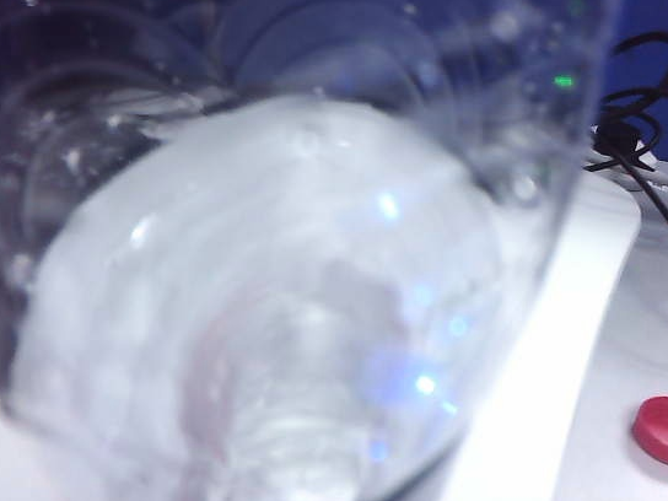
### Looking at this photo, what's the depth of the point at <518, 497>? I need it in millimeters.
165 mm

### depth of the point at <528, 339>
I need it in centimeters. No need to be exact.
22 cm

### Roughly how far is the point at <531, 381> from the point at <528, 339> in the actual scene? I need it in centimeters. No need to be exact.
2 cm

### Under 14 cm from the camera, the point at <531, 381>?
No

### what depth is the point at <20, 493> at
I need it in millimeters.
167 mm

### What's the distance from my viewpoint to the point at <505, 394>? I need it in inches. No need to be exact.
8 in

